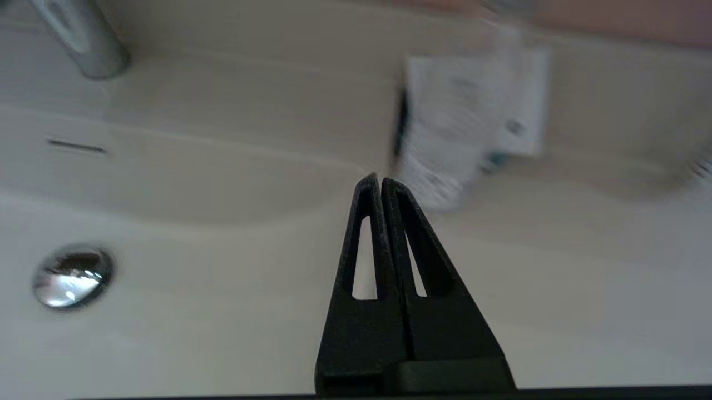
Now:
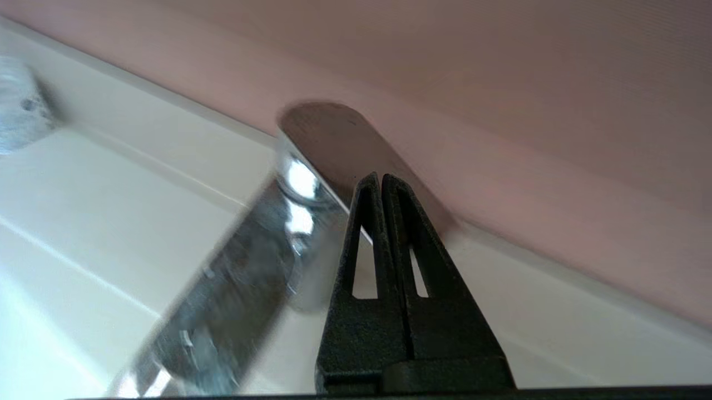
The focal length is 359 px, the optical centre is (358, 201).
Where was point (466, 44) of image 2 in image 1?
out of view
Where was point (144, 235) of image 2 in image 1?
out of view
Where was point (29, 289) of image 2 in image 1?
out of view
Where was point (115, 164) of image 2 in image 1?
out of view
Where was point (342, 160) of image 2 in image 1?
out of view
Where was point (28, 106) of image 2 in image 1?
out of view
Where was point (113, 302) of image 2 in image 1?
out of view
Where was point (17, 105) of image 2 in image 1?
out of view
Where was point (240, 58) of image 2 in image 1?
out of view
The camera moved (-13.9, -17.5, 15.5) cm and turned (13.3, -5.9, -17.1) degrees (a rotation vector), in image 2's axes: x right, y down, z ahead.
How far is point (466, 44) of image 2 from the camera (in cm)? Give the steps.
Same point in image 1: out of view, so can't triangulate
Depth by eye ≈ 16.7 cm
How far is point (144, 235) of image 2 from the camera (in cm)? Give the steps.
Same point in image 1: out of view, so can't triangulate
Depth by eye ≈ 30.4 cm
